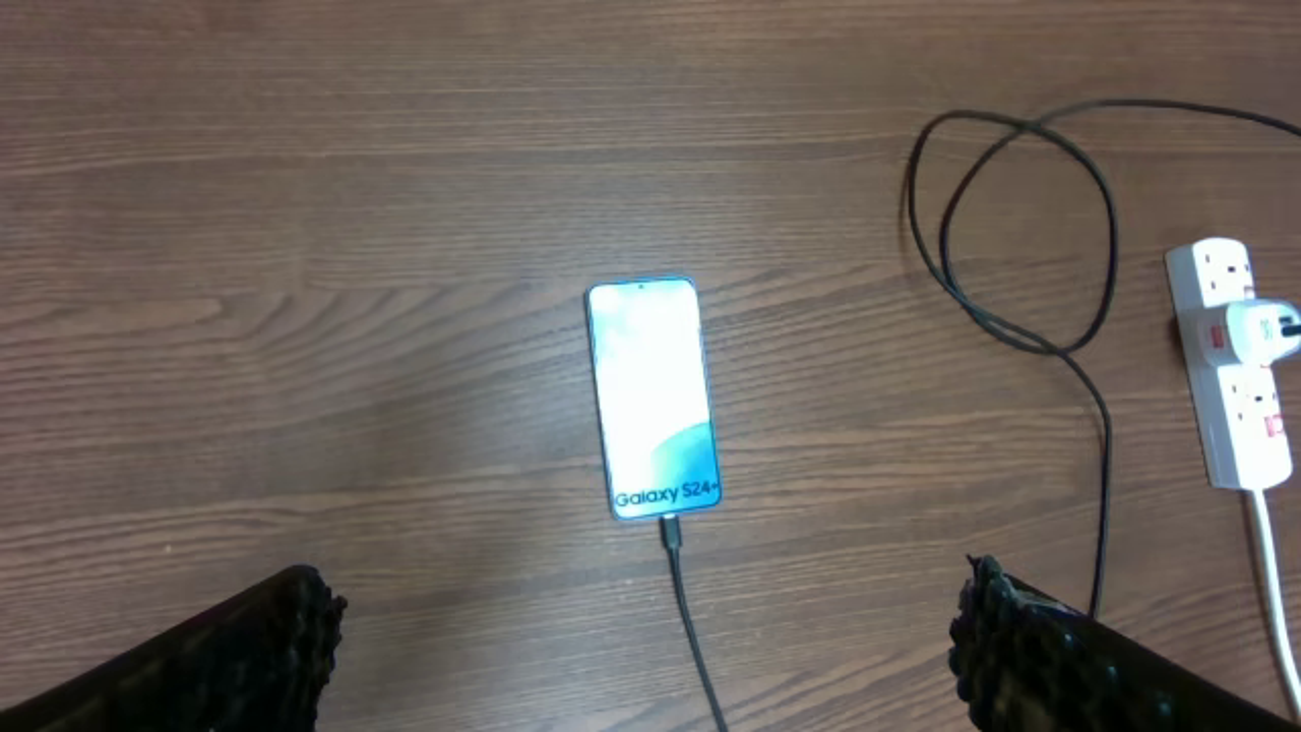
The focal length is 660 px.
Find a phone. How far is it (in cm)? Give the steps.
Position in the image: (643, 312)
Endpoints: (638, 281), (668, 513)
Span in the image = √((668 − 638)² + (513 − 281)²) = 234 px
Real span ≈ 15.6 cm
Depth = focal length × real span / span in the image = 660 × 15.6 / 234 = 44.0 cm
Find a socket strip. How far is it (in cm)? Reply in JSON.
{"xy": [1208, 265], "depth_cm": 53.8}
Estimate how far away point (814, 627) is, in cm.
46.0
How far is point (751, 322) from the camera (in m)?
0.473
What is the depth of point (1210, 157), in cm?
58.8
